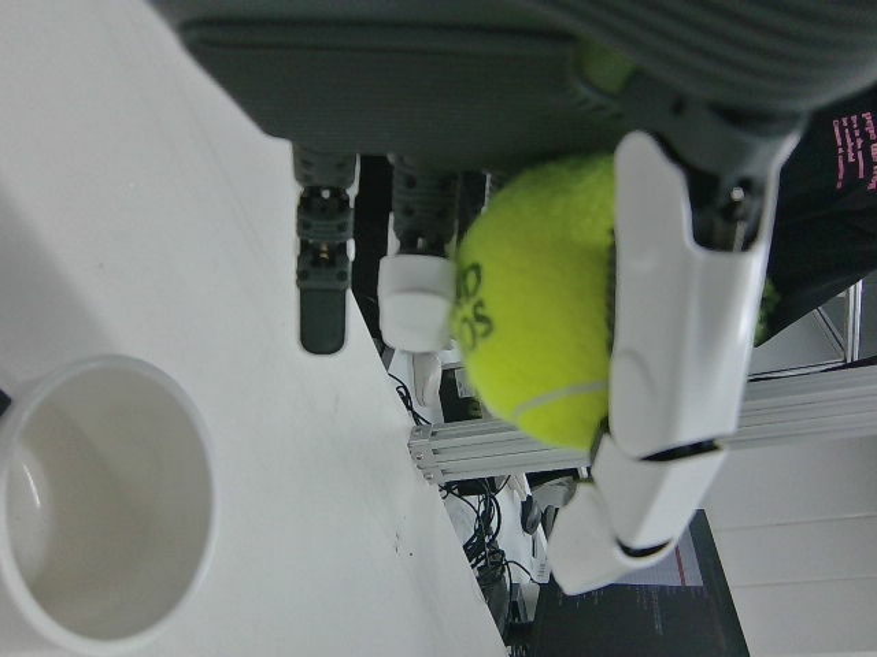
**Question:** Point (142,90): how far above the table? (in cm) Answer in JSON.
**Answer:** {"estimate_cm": 0.0}

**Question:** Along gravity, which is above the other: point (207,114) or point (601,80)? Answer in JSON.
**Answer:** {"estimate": "point (601,80)"}

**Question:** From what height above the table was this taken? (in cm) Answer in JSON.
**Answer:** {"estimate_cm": 25.9}

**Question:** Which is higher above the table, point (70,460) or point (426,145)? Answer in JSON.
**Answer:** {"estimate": "point (426,145)"}

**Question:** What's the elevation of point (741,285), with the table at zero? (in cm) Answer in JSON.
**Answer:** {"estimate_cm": 27.2}

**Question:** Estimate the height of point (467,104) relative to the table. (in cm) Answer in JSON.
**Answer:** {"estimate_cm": 24.2}

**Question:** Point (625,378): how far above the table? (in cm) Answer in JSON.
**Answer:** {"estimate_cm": 25.6}

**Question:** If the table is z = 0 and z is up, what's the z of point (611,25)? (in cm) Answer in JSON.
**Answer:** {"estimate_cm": 26.1}

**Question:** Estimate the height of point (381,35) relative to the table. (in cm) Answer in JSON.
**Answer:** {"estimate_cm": 23.6}

